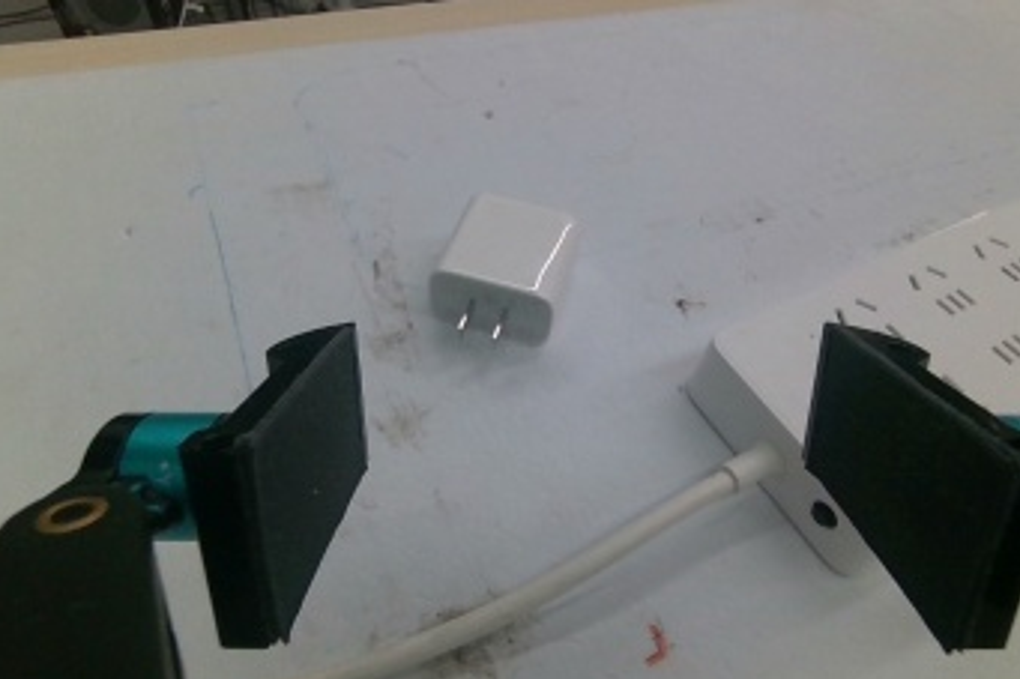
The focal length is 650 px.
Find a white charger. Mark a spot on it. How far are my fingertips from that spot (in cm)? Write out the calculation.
Where the fingertips would meet: at (585, 402), depth ≈ 11.4 cm
White charger: at (501, 276), depth ≈ 23.2 cm
Forward = object depth - fingertip depth = 23.2 - 11.4 = 11.8 cm
Right of the fingertips ≈ -2.0 cm
Down from the fingertips ≈ -3.7 cm
Distance = √(forward² + right² + down²) = √(11.8² + (-2.0)² + (-3.7)²) = 12.5 cm
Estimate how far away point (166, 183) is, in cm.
28.6
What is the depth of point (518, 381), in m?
0.239
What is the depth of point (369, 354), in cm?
24.0
